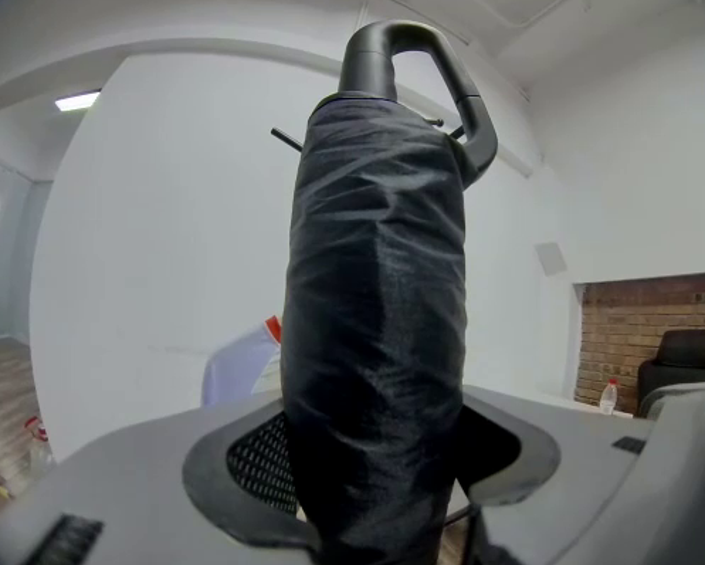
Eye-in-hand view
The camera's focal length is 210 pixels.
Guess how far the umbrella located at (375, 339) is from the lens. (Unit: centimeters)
6.1 cm

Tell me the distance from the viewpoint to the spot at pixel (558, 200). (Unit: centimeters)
99.4 cm

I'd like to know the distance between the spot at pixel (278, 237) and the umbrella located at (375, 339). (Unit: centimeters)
62.4 cm

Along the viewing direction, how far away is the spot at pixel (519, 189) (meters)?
1.055 m

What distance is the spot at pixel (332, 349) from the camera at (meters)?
0.063 m

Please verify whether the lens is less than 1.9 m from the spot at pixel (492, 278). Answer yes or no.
Yes

